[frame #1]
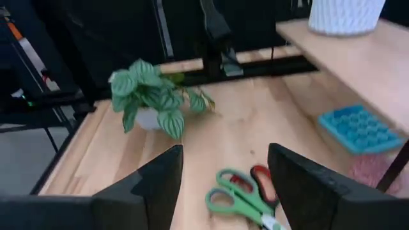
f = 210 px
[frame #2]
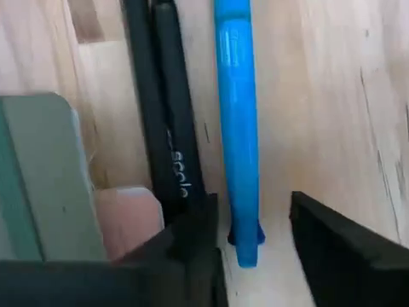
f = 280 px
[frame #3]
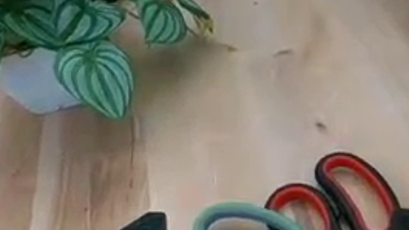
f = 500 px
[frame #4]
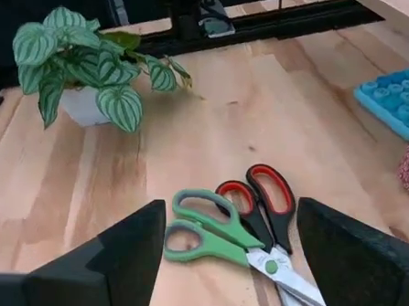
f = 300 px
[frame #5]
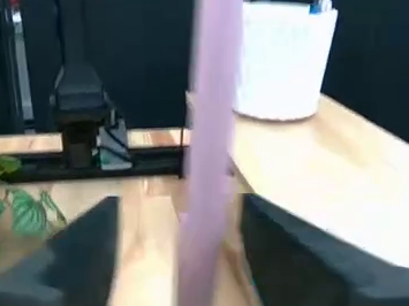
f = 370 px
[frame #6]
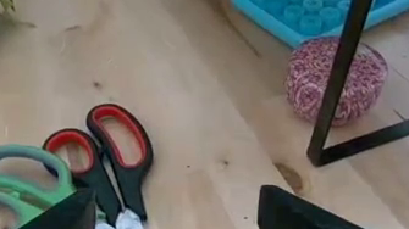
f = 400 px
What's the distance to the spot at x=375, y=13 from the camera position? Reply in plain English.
The spot at x=375, y=13 lies at roughly 36.3 centimetres from the camera.

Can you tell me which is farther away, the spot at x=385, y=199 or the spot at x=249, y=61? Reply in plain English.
Comparing the spot at x=385, y=199 with the spot at x=249, y=61, the object at greater depth is the spot at x=249, y=61.

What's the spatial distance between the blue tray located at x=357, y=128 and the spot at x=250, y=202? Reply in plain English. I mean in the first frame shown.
Straight-line distance, the blue tray located at x=357, y=128 to the spot at x=250, y=202: 24.6 centimetres.

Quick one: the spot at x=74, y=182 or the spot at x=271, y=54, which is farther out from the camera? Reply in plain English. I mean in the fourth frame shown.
Between the spot at x=271, y=54 and the spot at x=74, y=182, the one lying at greater depth is the spot at x=271, y=54.

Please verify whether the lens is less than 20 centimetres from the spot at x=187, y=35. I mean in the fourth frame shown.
No

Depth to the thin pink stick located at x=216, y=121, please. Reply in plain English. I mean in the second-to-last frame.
Measured from the camera, the thin pink stick located at x=216, y=121 is 8.1 centimetres away.

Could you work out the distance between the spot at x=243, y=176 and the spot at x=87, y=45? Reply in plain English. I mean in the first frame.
In the real scene, the spot at x=243, y=176 and the spot at x=87, y=45 are separated by 51.0 centimetres, point to point.

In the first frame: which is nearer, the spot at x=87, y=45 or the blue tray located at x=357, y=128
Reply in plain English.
Between the blue tray located at x=357, y=128 and the spot at x=87, y=45, the nearer to the camera turns out to be the blue tray located at x=357, y=128.

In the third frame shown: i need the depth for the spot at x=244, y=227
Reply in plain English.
The camera depth at the spot at x=244, y=227 is 30.7 centimetres.

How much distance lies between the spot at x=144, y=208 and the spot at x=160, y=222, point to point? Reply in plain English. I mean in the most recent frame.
Measured point to point, the spot at x=144, y=208 and the spot at x=160, y=222 are 1.3 centimetres apart.

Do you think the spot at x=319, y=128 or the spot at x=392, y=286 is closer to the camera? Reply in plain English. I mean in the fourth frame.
For the spot at x=319, y=128 versus the spot at x=392, y=286, closer to the camera is the spot at x=392, y=286.

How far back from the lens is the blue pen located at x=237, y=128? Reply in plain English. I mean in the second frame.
The distance between the lens and the blue pen located at x=237, y=128 is 9.9 centimetres.

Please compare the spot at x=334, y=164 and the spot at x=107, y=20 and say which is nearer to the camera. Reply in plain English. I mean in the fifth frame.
Of the spot at x=334, y=164 and the spot at x=107, y=20, the one in front from the camera's view is the spot at x=334, y=164.

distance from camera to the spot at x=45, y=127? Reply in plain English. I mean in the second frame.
From the lens, the spot at x=45, y=127 is about 8.4 centimetres away.

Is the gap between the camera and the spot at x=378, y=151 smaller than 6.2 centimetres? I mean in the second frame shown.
No

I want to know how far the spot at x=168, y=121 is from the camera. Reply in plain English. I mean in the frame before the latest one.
The camera's distance to the spot at x=168, y=121 comes out to 145.8 centimetres.

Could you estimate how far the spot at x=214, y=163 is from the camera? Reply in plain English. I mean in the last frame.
The spot at x=214, y=163 has a depth from the camera of 27.5 centimetres.

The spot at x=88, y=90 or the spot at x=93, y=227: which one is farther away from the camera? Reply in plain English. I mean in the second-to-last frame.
Out of the spot at x=88, y=90 and the spot at x=93, y=227, the one further from the camera is the spot at x=88, y=90.

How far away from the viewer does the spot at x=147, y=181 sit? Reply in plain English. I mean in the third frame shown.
The spot at x=147, y=181 has a depth from the camera of 35.8 centimetres.

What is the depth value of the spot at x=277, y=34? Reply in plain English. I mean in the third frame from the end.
Along the camera's viewing axis, the spot at x=277, y=34 is 55.5 centimetres out.

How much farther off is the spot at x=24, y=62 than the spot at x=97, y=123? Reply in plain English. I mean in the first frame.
Subtracting the depth of the spot at x=97, y=123 from that of the spot at x=24, y=62 gives 91.6 centimetres.

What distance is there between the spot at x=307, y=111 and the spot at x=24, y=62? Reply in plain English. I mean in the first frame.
Measured in 3D, the distance from the spot at x=307, y=111 to the spot at x=24, y=62 is 183.2 centimetres.

